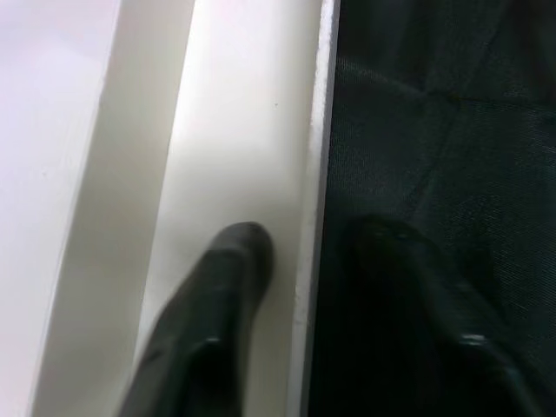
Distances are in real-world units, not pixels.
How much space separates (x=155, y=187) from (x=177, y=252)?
0.081 ft

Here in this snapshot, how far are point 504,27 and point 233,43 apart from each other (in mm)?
98

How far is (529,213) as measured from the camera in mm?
95

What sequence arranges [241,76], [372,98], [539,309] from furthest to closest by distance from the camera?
[241,76] → [372,98] → [539,309]

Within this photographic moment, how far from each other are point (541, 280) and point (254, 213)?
0.09 metres

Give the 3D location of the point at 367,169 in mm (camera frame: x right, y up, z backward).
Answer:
(27, 11, -111)

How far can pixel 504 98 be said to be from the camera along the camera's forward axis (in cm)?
10.6

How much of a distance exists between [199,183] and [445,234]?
84 mm

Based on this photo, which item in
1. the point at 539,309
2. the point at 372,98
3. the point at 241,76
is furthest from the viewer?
the point at 241,76

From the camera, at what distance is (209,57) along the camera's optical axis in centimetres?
14.5

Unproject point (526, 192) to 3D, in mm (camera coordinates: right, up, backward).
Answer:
(68, 3, -97)

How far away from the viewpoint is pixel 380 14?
0.12 metres

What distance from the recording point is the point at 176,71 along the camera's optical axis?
0.14 m

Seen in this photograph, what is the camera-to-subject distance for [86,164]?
9.4cm

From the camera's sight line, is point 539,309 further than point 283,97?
No

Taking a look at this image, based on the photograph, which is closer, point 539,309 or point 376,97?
point 539,309

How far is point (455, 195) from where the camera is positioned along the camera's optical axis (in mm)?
105

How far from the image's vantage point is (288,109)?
129 millimetres

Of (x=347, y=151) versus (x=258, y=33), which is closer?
(x=347, y=151)

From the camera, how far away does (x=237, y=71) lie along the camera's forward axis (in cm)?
14.1

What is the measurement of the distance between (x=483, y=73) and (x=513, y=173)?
0.03 meters

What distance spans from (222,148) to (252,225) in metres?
0.03

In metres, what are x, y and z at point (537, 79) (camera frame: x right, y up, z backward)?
(0.077, 0.038, -0.105)
